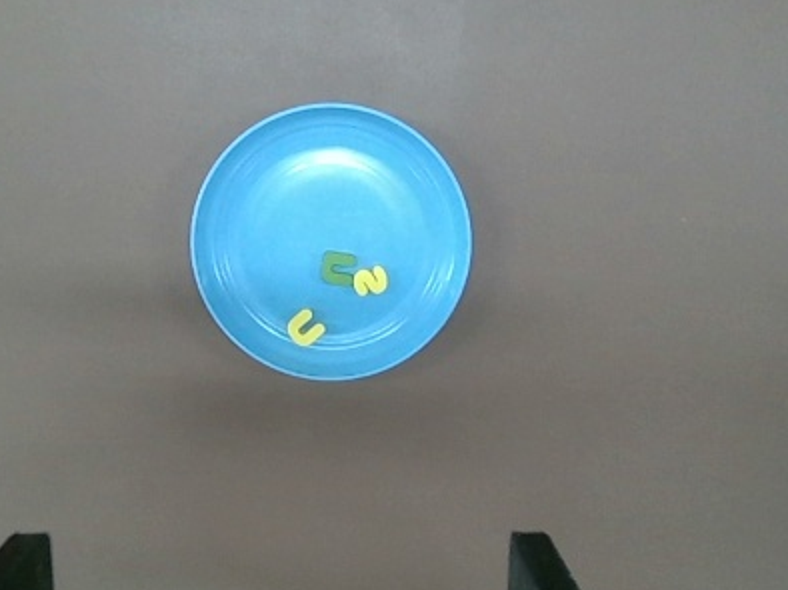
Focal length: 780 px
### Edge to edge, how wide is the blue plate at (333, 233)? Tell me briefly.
19.6 cm or so.

